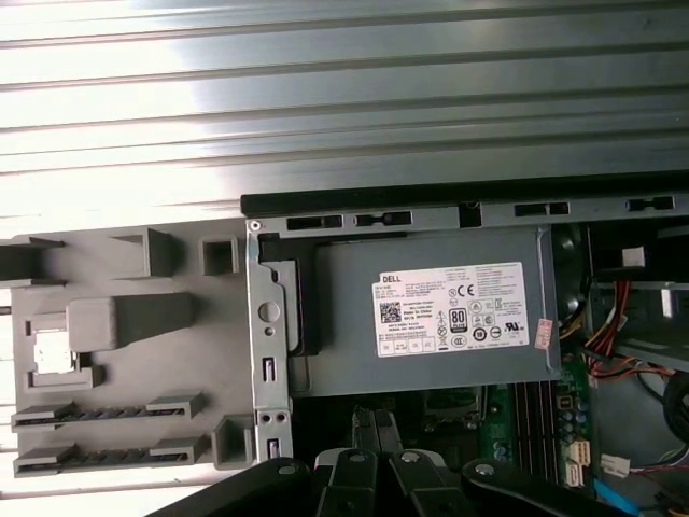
Say which is more distant from the camera: the point at (287, 254) or the point at (641, 107).
A. the point at (287, 254)
B. the point at (641, 107)
Answer: B.
Say which is more distant from the camera: the point at (500, 163) or the point at (498, 379).
A. the point at (498, 379)
B. the point at (500, 163)
Answer: B.
distance camera the point at (673, 68)
A. 76.2 centimeters
B. 38.3 centimeters
C. 19.3 centimeters
D. 151.5 centimeters
Answer: B.
